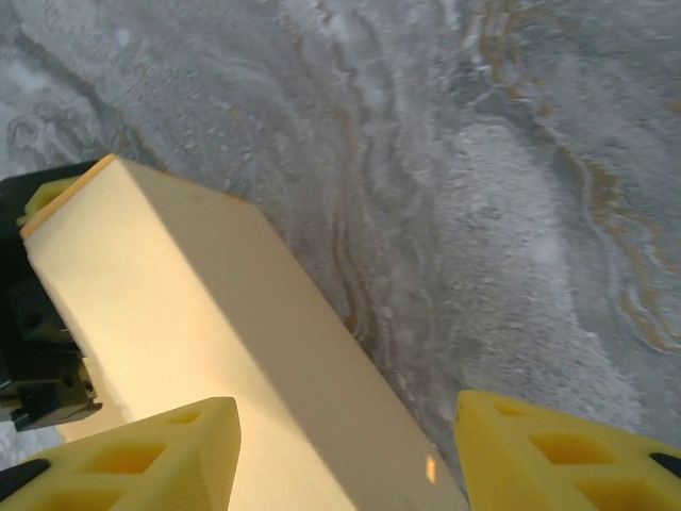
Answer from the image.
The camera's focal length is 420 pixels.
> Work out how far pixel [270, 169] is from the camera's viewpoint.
It's roughly 218 millimeters from the lens.
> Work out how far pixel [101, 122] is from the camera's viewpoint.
It's roughly 253 millimeters from the lens.
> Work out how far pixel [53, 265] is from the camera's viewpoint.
It's roughly 132 millimeters from the lens.
